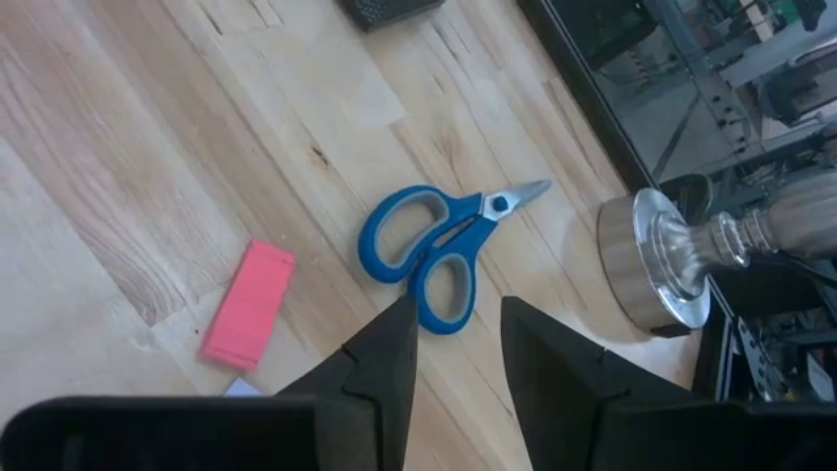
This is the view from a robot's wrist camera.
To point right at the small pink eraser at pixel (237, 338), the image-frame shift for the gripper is down.
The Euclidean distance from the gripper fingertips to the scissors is 16 cm.
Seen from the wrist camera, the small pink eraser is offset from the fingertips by 8 cm left.
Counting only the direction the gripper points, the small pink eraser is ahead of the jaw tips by 3 cm.
